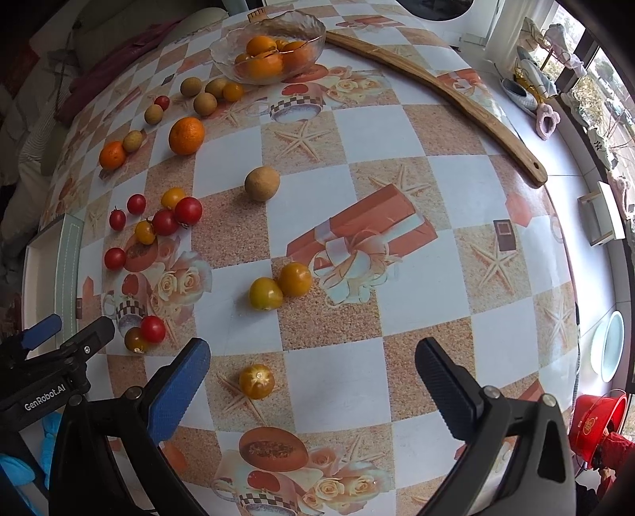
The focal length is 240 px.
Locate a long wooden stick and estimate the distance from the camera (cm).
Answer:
[445,91], 16.2 cm

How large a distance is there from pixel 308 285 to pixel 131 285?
16.6 centimetres

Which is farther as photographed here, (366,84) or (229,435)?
(366,84)

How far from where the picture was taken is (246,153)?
0.185m

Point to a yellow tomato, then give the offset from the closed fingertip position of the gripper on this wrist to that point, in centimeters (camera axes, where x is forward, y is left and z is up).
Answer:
(257,381), offset (0.7, 3.4, -3.1)

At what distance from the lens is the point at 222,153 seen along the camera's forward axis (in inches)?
7.42

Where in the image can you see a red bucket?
[595,421]

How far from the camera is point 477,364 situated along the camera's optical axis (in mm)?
134

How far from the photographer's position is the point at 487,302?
0.140 metres

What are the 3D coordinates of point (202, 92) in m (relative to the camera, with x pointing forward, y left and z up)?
(0.213, 0.131, 0.215)

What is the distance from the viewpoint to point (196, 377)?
3.62 inches

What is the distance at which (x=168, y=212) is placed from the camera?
16.7 centimetres

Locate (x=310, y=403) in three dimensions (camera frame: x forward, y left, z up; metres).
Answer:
(0.146, 0.000, -0.089)

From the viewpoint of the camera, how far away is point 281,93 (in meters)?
0.194

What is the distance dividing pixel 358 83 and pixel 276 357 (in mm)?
253

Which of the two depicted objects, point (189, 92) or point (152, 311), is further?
point (189, 92)

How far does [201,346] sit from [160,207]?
156 mm

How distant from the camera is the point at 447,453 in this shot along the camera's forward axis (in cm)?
12.2

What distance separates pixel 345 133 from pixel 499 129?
153 millimetres

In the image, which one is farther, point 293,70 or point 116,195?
point 116,195
